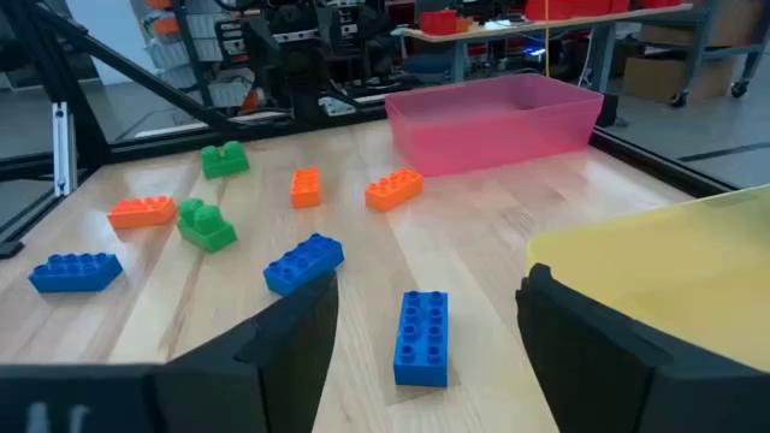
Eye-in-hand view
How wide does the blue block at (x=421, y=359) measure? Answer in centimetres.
roughly 3.1 cm
